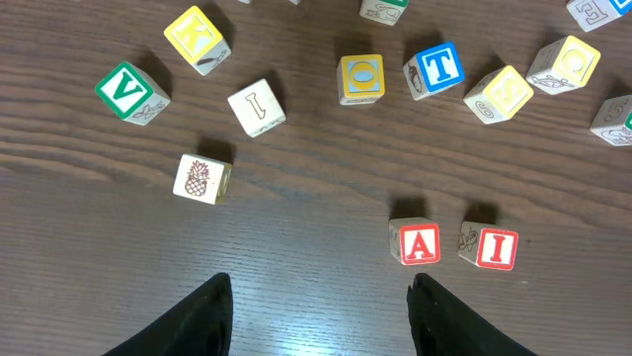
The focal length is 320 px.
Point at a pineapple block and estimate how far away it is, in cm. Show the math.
Location: (200, 184)
Endpoints: (178, 172), (227, 185)
Apparent size = √((227 - 178)² + (185 - 172)²) = 51 px
Actual size ≈ 3.5 cm
Depth = focal length × actual size / apparent size = 320 × 3.5 / 51 = 22.0 cm
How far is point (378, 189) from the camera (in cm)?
26.4
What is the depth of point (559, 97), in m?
0.270
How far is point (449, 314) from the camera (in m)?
0.069
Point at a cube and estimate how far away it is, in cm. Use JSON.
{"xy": [128, 90], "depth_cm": 21.9}
